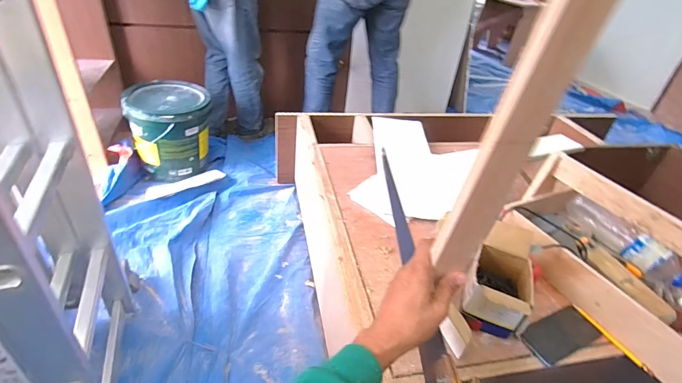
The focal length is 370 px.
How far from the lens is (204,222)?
51.40 inches

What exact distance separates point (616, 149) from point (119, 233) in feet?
6.174

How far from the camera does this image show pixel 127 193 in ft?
4.567

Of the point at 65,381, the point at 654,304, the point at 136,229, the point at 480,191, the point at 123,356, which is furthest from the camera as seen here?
the point at 136,229

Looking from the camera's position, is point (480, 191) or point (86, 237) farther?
point (86, 237)

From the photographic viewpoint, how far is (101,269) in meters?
0.825

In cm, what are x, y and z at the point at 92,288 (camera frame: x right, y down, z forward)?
(-52.9, 20.7, 78.9)

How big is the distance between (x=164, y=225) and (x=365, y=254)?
796 millimetres

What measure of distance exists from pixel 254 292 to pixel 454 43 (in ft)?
5.509

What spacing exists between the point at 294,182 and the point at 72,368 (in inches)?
40.16

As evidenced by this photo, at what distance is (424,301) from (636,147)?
4.951ft

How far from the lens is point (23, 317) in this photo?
512mm

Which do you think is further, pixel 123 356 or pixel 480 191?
pixel 123 356

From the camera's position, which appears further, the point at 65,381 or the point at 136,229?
the point at 136,229

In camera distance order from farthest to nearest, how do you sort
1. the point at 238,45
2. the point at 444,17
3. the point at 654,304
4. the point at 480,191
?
the point at 444,17
the point at 238,45
the point at 654,304
the point at 480,191

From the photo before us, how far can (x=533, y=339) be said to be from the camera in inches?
26.18

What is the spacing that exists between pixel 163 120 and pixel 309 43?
64.6 centimetres

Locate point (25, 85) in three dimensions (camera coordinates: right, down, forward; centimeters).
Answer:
(-53.1, -17.8, 62.2)

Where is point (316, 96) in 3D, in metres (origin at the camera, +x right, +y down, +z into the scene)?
(-0.102, -0.400, 1.565)

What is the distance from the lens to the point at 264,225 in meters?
1.357

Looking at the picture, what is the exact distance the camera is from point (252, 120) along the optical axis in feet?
5.713

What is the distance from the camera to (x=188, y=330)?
3.273 ft

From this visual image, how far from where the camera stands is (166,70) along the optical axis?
1708 mm
